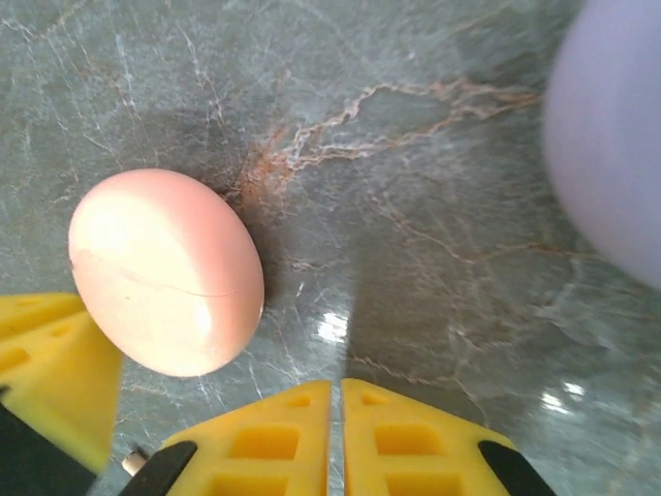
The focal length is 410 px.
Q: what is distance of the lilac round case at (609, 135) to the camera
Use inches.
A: 1.8
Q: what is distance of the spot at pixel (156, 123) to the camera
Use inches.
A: 3.7
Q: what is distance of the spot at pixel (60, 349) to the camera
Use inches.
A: 3.8
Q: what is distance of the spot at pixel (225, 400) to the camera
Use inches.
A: 4.7
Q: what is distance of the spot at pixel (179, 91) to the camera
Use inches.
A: 3.5
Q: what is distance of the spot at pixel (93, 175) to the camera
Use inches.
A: 4.3
